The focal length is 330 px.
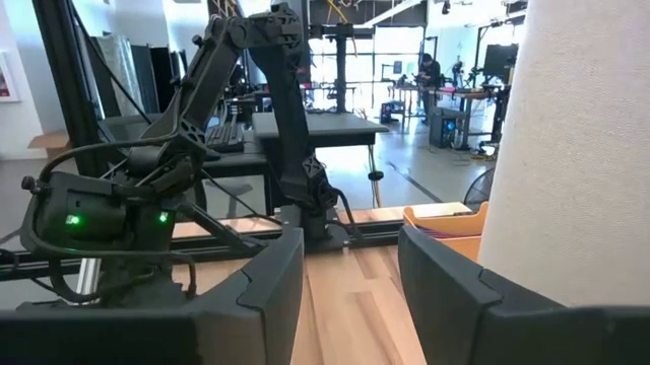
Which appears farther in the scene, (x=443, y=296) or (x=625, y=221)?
(x=625, y=221)

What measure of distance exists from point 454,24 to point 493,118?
4.535ft

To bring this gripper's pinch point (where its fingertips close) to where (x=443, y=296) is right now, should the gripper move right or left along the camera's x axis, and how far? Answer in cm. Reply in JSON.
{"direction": "right", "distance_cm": 1.8}

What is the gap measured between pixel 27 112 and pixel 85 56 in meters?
4.848

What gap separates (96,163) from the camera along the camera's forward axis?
519mm

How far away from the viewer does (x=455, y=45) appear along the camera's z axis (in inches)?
177.27

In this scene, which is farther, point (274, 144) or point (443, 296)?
point (274, 144)

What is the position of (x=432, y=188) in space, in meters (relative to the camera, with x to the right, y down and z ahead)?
(1.100, 0.050, 3.261)

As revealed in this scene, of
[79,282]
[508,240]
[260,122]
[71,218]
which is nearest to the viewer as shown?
[508,240]

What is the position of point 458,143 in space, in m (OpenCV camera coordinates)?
(1.963, -0.569, 4.684)

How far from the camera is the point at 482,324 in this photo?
0.061 m

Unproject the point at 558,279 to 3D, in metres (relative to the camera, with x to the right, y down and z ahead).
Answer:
(0.120, 0.049, 0.164)

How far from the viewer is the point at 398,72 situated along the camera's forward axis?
4.612 metres

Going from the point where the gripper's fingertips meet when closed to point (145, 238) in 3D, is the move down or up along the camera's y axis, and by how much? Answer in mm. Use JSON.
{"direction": "down", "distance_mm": 42}

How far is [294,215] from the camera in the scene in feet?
2.304

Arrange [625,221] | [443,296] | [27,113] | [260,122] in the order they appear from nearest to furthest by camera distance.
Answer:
[443,296]
[625,221]
[260,122]
[27,113]

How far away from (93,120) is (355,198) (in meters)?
2.448

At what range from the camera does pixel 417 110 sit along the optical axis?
482.1 cm

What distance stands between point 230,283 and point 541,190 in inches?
6.63

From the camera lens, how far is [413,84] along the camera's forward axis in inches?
181.22

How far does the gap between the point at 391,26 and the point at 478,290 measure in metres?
4.984

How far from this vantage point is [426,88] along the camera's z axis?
454.3 cm

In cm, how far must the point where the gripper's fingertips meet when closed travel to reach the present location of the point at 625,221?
12.7

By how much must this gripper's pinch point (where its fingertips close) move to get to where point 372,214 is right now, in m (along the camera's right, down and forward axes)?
(0.109, 0.056, 0.666)

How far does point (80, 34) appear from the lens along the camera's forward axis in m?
0.486

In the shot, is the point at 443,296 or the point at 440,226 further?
the point at 440,226
